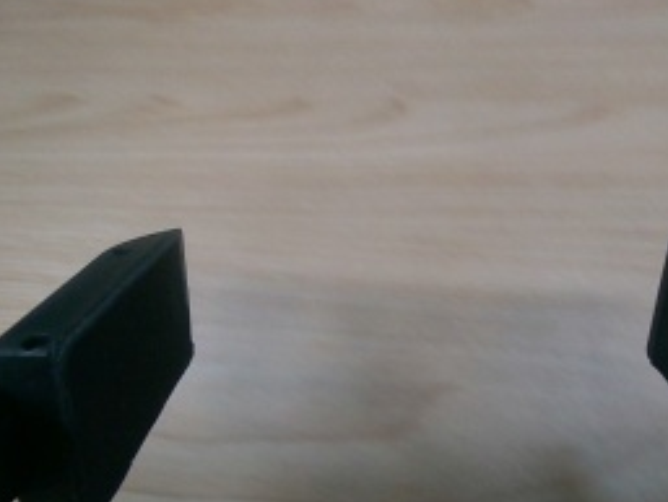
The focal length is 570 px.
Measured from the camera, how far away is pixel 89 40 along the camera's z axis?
0.750ft

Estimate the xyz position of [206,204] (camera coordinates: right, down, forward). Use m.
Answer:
(-0.038, -0.014, 0.171)

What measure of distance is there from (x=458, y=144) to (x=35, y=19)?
191mm

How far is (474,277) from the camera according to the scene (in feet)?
0.48

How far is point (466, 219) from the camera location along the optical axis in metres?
0.16

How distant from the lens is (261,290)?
0.15 meters

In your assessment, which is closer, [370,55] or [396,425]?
[396,425]

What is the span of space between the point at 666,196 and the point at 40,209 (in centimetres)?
18.5

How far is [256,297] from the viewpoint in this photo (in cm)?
15.0

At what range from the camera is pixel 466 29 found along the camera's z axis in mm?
208

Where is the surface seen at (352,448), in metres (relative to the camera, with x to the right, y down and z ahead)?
(0.004, 0.043, 0.125)

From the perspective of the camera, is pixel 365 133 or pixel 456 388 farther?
pixel 365 133

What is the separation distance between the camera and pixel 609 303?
0.14m

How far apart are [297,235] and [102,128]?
86 millimetres

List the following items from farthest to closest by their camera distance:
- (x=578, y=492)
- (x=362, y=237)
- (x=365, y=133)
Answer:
(x=365, y=133)
(x=362, y=237)
(x=578, y=492)

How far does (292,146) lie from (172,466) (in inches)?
3.91

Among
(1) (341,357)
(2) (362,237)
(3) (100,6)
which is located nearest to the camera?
(1) (341,357)

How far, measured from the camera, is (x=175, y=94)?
0.20m

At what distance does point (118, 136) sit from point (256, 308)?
0.09 meters

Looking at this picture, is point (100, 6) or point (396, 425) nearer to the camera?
point (396, 425)

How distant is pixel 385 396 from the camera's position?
13.1cm

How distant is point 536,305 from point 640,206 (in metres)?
0.05

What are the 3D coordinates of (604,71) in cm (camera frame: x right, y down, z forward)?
(9.3, -6.1, 18.7)
